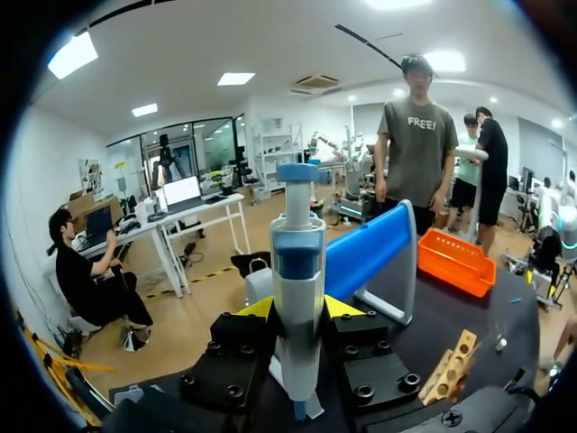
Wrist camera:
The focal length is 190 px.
Query: Which of the spot at pixel (358, 86) and the spot at pixel (165, 332) is at the greater distance from the camera? Reply in plain English.
Result: Between the spot at pixel (358, 86) and the spot at pixel (165, 332), the one lying at greater depth is the spot at pixel (358, 86).
Query: Let me know the depth of the spot at pixel (196, 244). Reply in plain English.
Result: The distance from the camera to the spot at pixel (196, 244) comes out to 2.45 metres.
Query: Does the camera see the spot at pixel (366, 109) from a shorter distance than the spot at pixel (358, 248)?
Result: No.
Query: Which of the spot at pixel (262, 163) or the spot at pixel (169, 306) is the shorter distance from the camera? Reply in plain English.
Result: Of the spot at pixel (262, 163) and the spot at pixel (169, 306), the camera is closer to the spot at pixel (169, 306).
